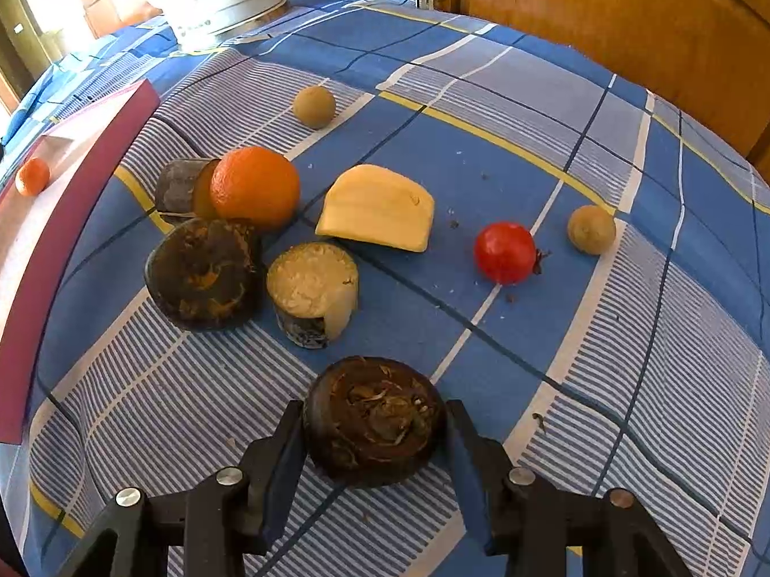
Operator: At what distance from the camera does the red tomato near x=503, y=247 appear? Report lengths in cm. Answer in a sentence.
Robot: The distance between the lens and the red tomato near x=503, y=247 is 13.0cm.
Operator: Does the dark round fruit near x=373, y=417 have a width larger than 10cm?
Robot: Nope
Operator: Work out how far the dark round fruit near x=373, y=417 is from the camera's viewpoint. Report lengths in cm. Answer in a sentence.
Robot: The z-distance from the camera to the dark round fruit near x=373, y=417 is 10.1cm.
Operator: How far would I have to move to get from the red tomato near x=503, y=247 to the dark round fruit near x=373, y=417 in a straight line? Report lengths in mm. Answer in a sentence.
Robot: The red tomato near x=503, y=247 and the dark round fruit near x=373, y=417 are 81mm apart.
